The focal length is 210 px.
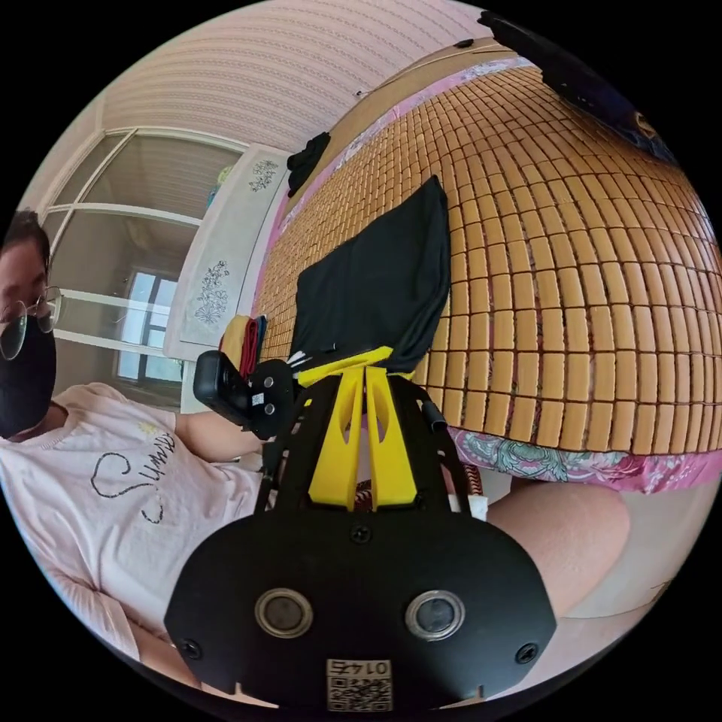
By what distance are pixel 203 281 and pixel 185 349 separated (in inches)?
15.87

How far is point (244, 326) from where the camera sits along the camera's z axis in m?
0.74

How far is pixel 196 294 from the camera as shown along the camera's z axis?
0.95m

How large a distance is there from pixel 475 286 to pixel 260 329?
2.588 ft

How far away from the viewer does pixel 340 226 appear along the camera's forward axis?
1.465ft

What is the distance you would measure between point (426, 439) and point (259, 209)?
5.383ft

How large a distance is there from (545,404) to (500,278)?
0.12 metres

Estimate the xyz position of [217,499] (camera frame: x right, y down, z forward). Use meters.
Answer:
(-0.210, 0.191, 0.229)

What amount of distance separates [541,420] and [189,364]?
1453mm

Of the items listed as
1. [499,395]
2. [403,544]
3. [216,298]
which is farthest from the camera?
[216,298]

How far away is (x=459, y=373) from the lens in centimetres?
19.4

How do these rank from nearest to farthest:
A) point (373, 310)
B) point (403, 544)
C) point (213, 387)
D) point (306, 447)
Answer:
point (403, 544) < point (306, 447) < point (213, 387) < point (373, 310)

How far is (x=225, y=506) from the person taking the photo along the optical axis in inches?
9.09

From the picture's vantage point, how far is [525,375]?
14.6 cm

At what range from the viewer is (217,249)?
982mm

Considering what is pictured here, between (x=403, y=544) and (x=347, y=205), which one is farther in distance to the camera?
(x=347, y=205)

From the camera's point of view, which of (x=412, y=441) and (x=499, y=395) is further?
(x=499, y=395)

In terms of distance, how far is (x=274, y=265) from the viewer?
91.3cm

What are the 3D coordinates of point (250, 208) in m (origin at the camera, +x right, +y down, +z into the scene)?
(-0.743, -1.056, 1.046)

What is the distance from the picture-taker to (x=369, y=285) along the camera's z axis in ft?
0.99

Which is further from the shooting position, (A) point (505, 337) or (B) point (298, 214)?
(B) point (298, 214)

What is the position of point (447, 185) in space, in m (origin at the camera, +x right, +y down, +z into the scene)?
(0.121, -0.259, 0.218)

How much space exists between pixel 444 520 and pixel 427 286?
8.88 inches
